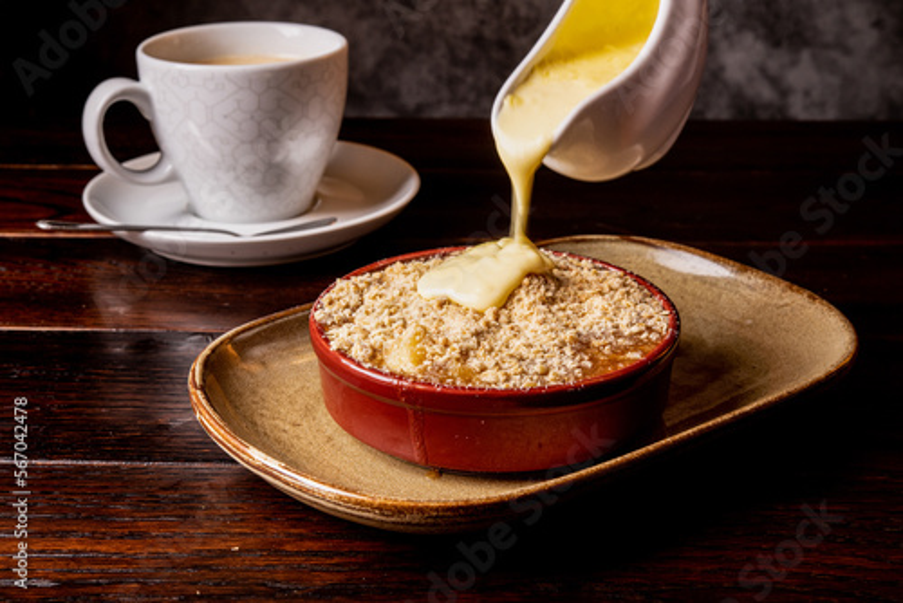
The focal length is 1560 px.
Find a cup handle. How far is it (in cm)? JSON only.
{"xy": [100, 139], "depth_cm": 70.3}
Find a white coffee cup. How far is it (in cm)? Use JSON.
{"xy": [233, 114], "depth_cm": 67.9}
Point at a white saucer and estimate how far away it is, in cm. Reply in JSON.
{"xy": [340, 195], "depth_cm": 74.8}
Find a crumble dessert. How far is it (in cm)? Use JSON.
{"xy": [495, 338], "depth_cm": 53.9}
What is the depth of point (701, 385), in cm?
57.6
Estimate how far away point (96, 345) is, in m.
0.612
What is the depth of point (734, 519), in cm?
51.0
